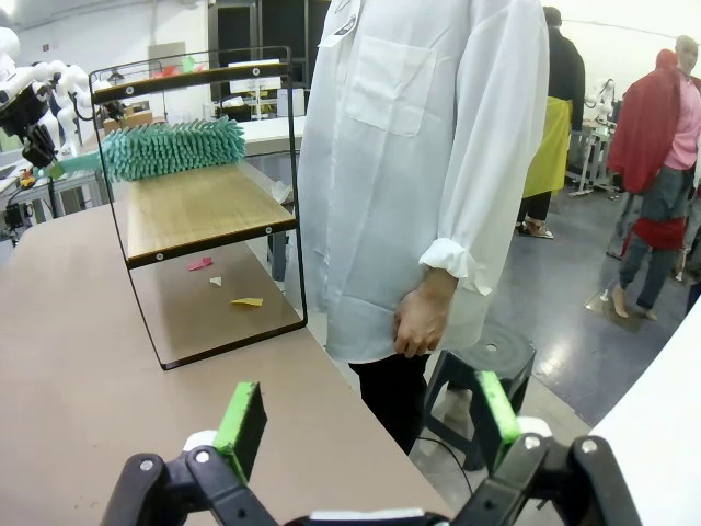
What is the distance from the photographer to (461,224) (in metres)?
0.556

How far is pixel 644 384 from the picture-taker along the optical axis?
42.0cm

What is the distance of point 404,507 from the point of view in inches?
12.35

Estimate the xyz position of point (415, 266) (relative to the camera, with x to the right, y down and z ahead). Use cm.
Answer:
(10.7, -1.3, 64.7)

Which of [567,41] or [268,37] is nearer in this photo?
[567,41]

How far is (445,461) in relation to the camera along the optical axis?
1232 millimetres

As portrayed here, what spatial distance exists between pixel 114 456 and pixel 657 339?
2361 mm

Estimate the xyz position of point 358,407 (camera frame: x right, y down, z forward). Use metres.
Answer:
(0.009, 0.148, 0.426)

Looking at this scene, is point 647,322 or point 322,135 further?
point 647,322

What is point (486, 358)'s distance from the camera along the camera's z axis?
113.4 cm

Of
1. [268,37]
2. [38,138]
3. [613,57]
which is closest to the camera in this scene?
[38,138]

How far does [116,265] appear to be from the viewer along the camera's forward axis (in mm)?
698

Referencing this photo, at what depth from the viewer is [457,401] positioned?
4.575ft

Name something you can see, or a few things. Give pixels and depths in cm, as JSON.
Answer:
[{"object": "person", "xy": [416, 164], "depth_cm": 55.8}]

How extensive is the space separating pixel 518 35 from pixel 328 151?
37.3 centimetres

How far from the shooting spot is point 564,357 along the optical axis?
5.388 ft

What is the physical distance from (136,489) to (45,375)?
52.8cm

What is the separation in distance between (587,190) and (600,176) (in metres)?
0.284
